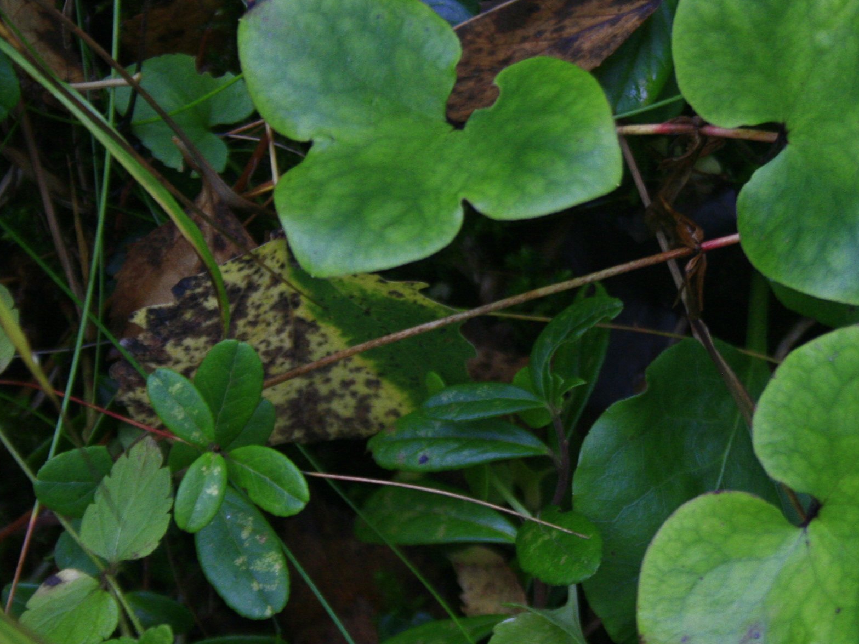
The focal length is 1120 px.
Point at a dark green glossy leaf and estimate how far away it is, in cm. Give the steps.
Pixel: (662, 465)
Opposite edges: (587, 600), (727, 347)
Apparent size = sqrt((727 - 587)^2 + (600 - 347)^2) = 289 px
Real size: about 4.5 cm
Distance = focal length * real size / apparent size = 1120 * 4.5 / 289 = 17.4 cm
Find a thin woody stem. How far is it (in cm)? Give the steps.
Pixel: (496, 307)
Opposite edges: (265, 381), (738, 238)
Apparent size = sqrt((738 - 265)^2 + (381 - 238)^2) = 494 px
Real size: about 7.4 cm
Distance = focal length * real size / apparent size = 1120 * 7.4 / 494 = 16.8 cm
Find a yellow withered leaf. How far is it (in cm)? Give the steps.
Pixel: (302, 340)
Opposite edges: (132, 321), (466, 358)
Apparent size = sqrt((466 - 132)^2 + (358 - 321)^2) = 336 px
Real size: about 5.4 cm
Distance = focal length * real size / apparent size = 1120 * 5.4 / 336 = 18.0 cm
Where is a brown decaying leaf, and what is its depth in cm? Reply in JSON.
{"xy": [549, 29], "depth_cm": 18.7}
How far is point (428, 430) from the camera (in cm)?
16.9
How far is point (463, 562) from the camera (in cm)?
19.4
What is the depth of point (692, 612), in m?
0.150
